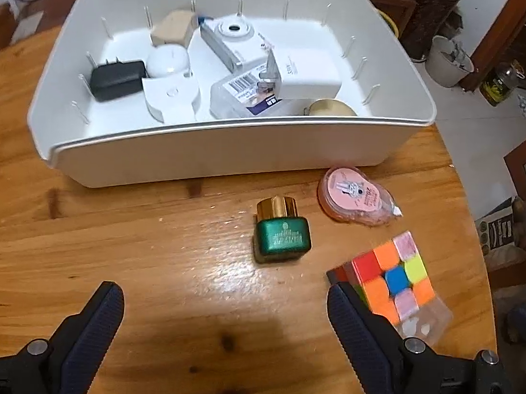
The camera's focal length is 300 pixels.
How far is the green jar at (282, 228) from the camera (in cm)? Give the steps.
Physical size ≈ 3.9 cm
Endpoints: (253, 231), (308, 226)
Apparent size = √((308 − 253)² + (231 − 226)²) = 55 px
Depth = focal length × physical size ÷ apparent size = 300 × 3.9 ÷ 55 = 21.3 cm
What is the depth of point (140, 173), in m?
0.220
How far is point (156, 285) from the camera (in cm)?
21.9
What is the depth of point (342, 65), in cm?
29.5
